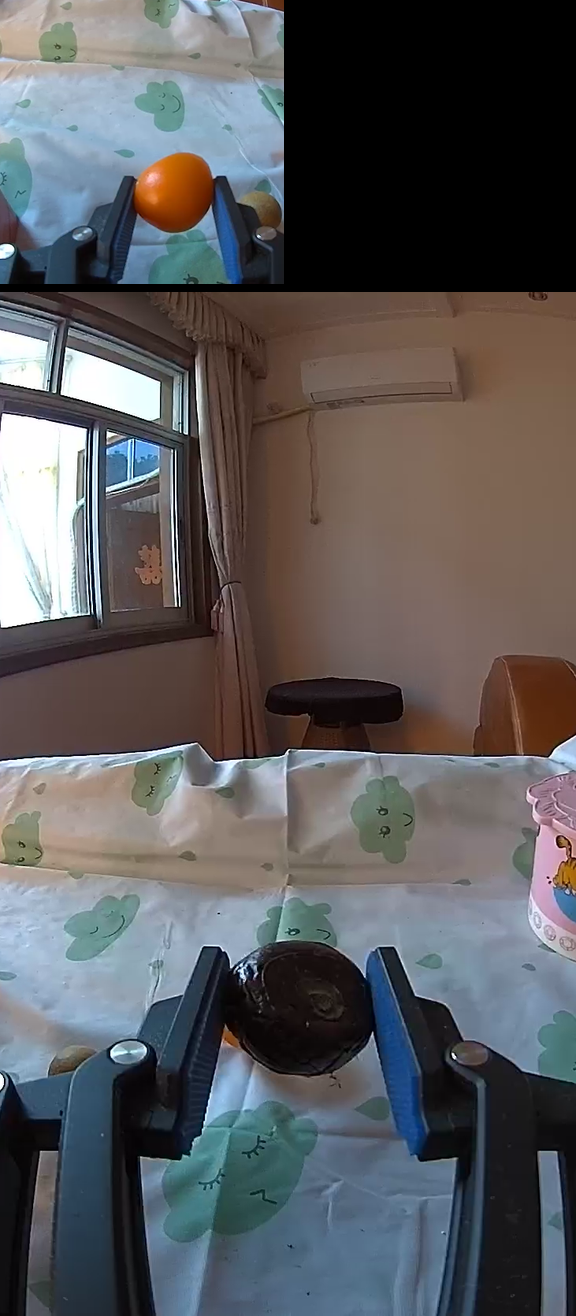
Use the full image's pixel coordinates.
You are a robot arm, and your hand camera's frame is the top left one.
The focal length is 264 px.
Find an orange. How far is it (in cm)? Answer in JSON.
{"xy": [173, 191], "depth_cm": 10.2}
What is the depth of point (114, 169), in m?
0.169
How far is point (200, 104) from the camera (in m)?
0.240
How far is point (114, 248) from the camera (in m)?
0.073
